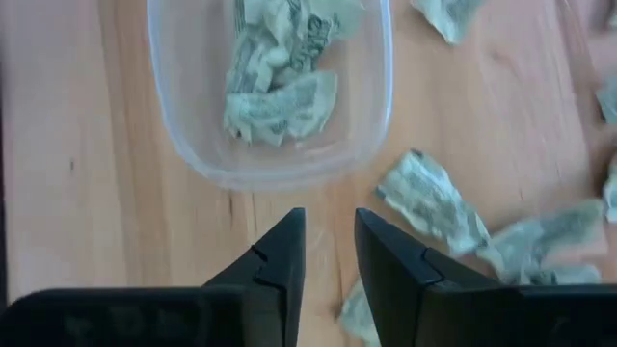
- Tell me how far into the scene the bin @ 270,106 sits, measured from the camera. [centimetres]
- 14.7cm
- Tell me how far into the scene point 573,224 sits, measured from the camera. [centimetres]
- 13.9cm
- Tell me how far into the scene point 416,308 sits, measured from the camera. [centimetres]
- 6.4cm
- Tell me how far into the scene the loose sachet @ 434,198 sits, measured from the camera. [centimetres]
- 15.3cm
- Tell me how far into the scene point 409,307 sits, measured from the camera. [centimetres]
- 6.8cm
- Tell me how far into the scene point 165,246 sits, measured from the camera. [centimetres]
- 17.0cm
- The bin @ 270,106 from the loose sachet @ 434,198, distance? [centimetres]
- 9.0cm
- Give the depth of point 394,114 relative to the camera. [centimetres]
- 16.6cm
